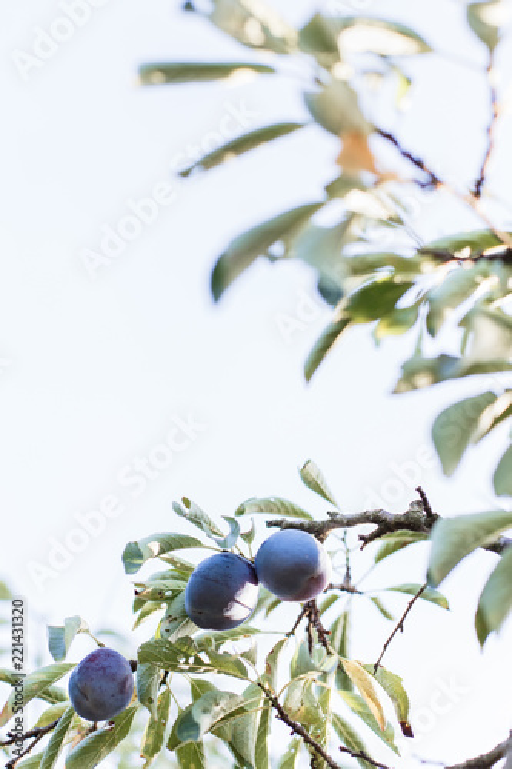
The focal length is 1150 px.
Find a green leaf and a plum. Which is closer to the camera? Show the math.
Green leaf: at (196, 71), depth: about 50.4 cm
Plum: at (222, 592), depth: about 64.5 cm
Compare the depths: 50.4 < 64.5
Closer to the camera: green leaf
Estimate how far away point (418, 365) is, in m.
0.504
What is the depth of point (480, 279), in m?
0.519
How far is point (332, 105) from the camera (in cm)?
46.1
